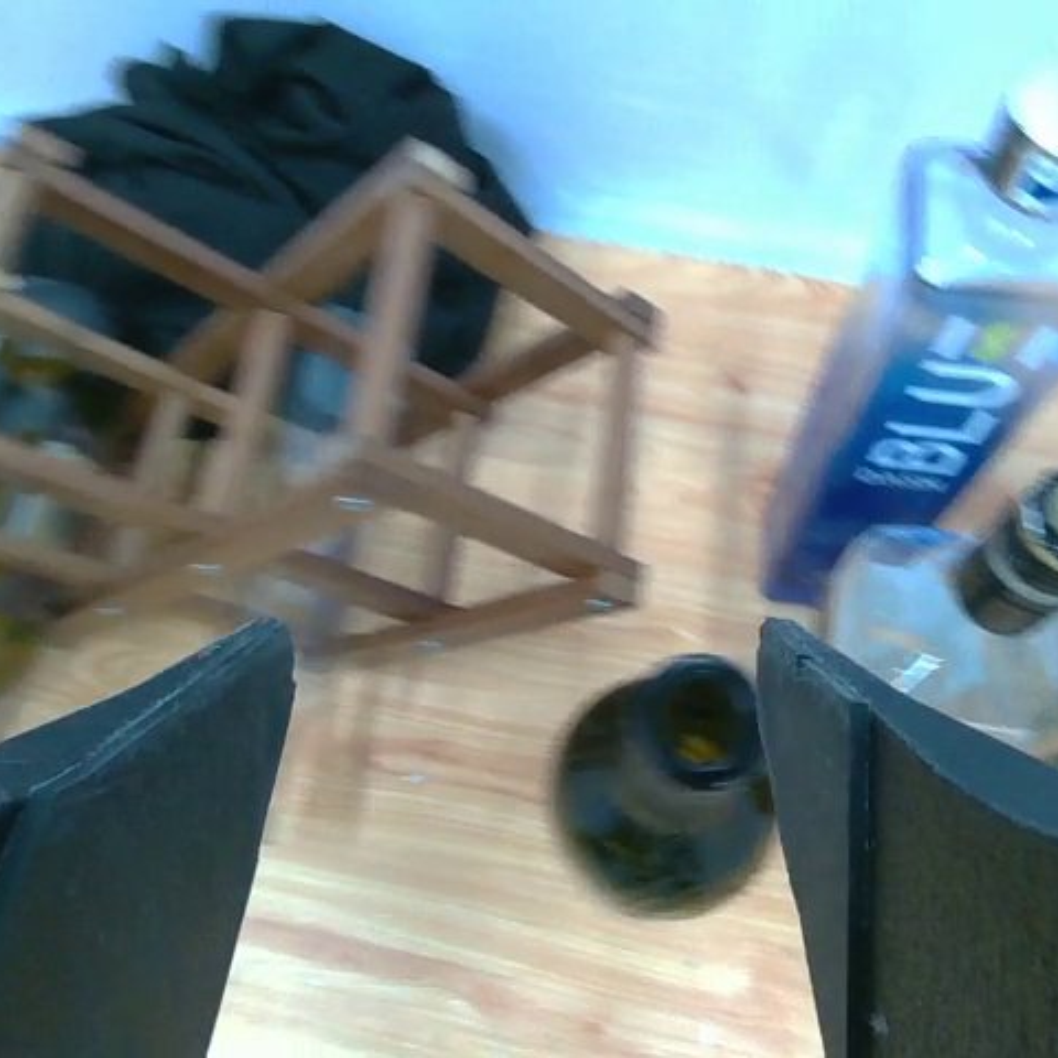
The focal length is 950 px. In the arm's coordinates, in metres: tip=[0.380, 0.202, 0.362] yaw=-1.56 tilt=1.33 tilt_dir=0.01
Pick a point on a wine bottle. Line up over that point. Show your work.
Wine bottle: pixel (948, 616)
Where the gripper would land: (559, 814)
Error right in the picture ≈ 0.118 m
Error up in the picture ≈ 0.052 m
Picture right, in the arm's axes = (cos(yaw), sin(yaw)) = (cos(-1.56), sin(-1.56)) = (0.011, -1.000)
Picture up, in the arm's axes = (-sin(yaw), cos(yaw)) = (1.000, 0.011)
Move = error right × picture right + error up × picture up = 0.118 × (0.011, -1.000) + 0.052 × (1.000, 0.011) = (0.053, -0.117) m
Target = tip + move = (0.380, 0.202) + (0.053, -0.117) = (0.433, 0.085) m
Distance to move = √(0.053² + (-0.117)²) = 0.128 m
Lined up already (within 0.02 m)? 0.128 ≥ 0.02, so no
